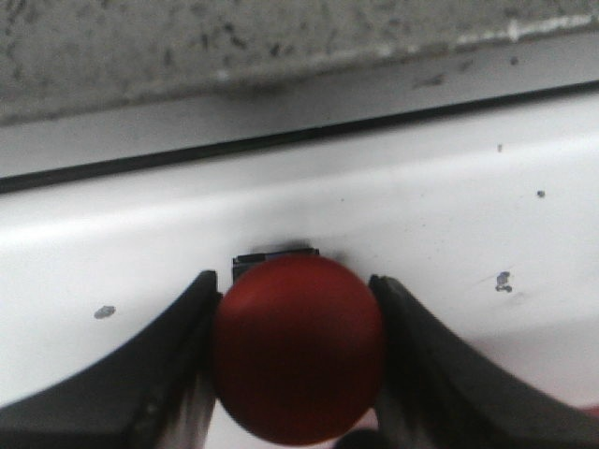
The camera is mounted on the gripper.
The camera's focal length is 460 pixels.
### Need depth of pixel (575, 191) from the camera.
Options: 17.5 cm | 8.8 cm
17.5 cm

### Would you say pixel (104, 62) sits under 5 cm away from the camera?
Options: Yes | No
No

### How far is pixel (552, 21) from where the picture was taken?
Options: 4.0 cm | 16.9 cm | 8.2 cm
8.2 cm

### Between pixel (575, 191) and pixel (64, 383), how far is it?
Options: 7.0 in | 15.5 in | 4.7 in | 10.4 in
7.0 in

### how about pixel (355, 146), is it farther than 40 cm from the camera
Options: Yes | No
No

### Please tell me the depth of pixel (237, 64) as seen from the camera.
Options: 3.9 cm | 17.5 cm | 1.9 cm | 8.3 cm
8.3 cm

